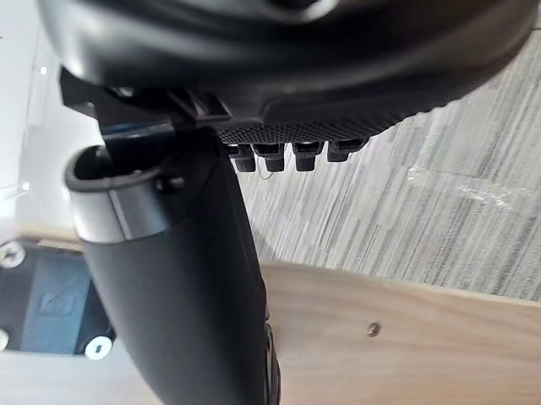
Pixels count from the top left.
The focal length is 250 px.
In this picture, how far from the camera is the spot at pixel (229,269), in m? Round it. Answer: 0.06
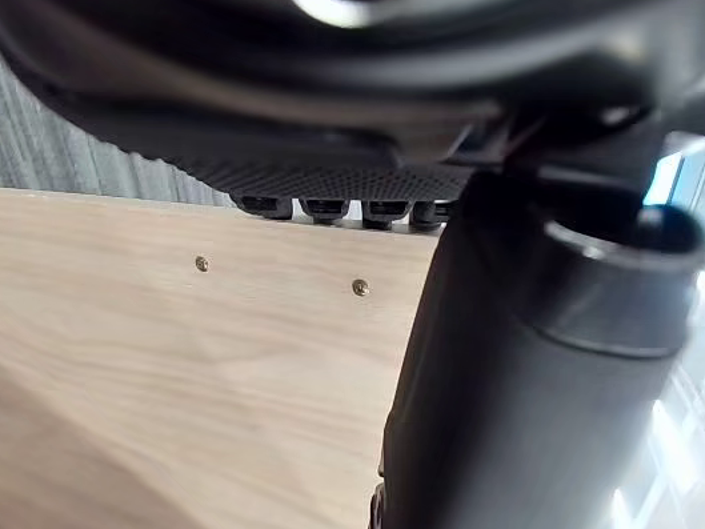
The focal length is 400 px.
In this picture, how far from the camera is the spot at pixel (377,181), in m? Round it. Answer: 0.06
